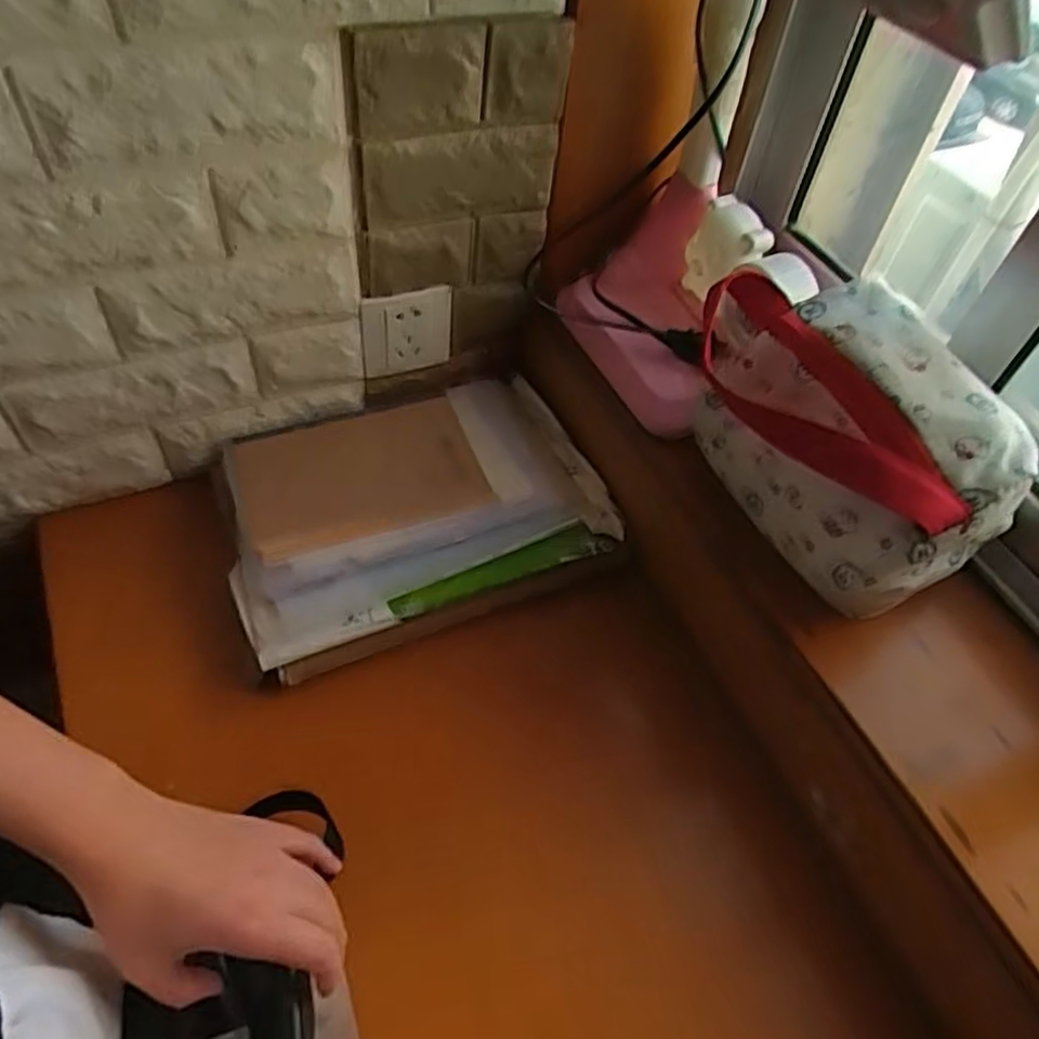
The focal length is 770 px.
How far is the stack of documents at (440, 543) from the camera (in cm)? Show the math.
Edge pixels: (230, 592), (585, 457)
Actual size ≈ 35.6 cm
Apparent size = √((585 - 230)² + (592 - 457)²) = 380 px
Distance from the camera = focal length × actual size / apparent size = 770 × 35.6 / 380 = 72.1 cm
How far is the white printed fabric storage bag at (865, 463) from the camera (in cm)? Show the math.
Edge pixels: (714, 286), (968, 560)
Actual size ≈ 26.7 cm
Apparent size = √((968 - 714)² + (560 - 286)²) = 374 px
Distance from the camera = focal length × actual size / apparent size = 770 × 26.7 / 374 = 55.0 cm
